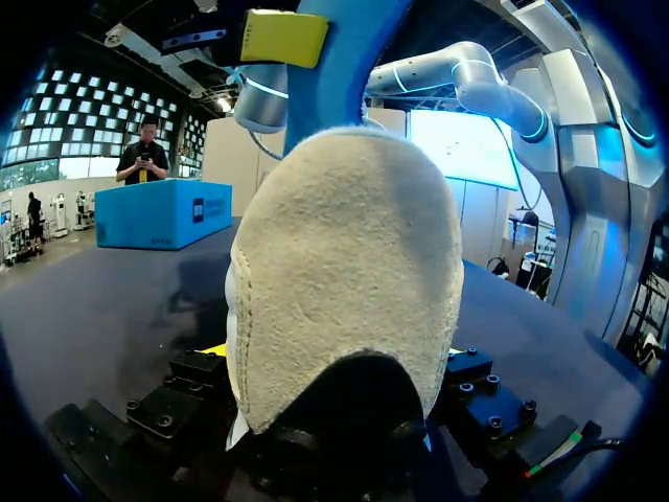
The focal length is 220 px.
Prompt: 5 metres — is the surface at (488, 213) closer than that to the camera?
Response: Yes.

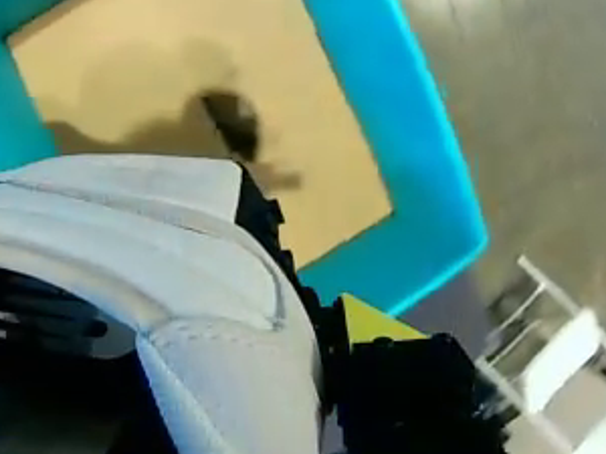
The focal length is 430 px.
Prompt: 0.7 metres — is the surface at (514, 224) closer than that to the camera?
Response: No.

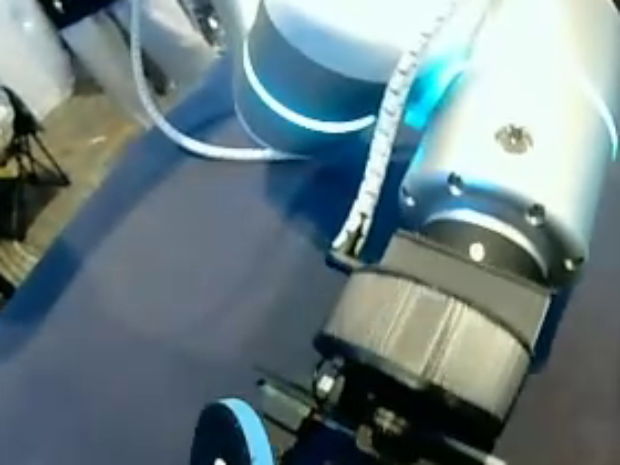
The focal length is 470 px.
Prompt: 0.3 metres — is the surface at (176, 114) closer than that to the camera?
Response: No.

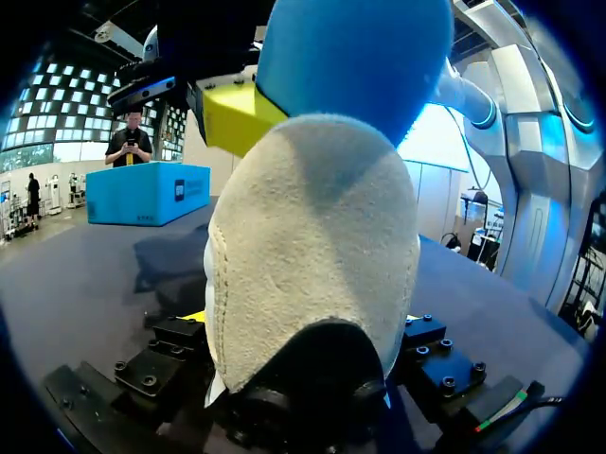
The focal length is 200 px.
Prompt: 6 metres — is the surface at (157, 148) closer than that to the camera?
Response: Yes.

